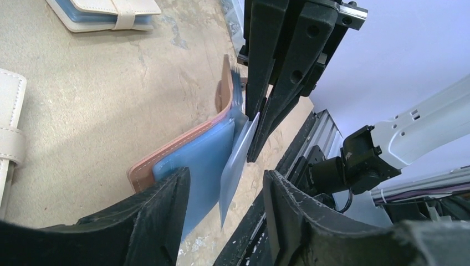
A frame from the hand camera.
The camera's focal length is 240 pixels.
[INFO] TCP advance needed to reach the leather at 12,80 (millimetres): 56
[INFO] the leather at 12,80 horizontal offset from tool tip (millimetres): 149 to the left
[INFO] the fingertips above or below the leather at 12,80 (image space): below
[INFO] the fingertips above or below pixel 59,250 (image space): above
